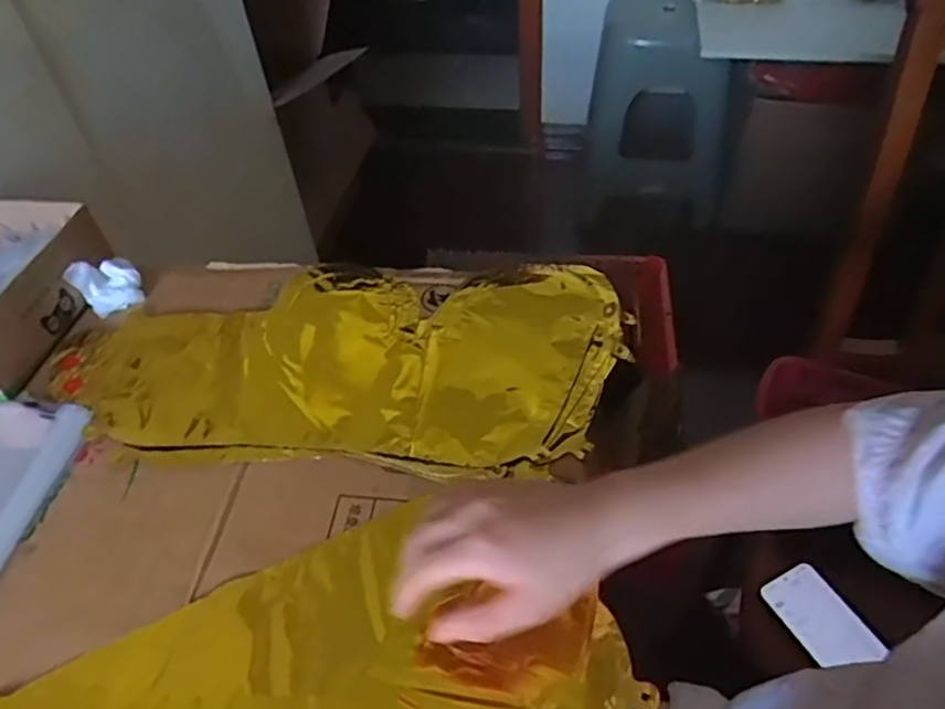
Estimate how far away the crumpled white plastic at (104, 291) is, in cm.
61.0
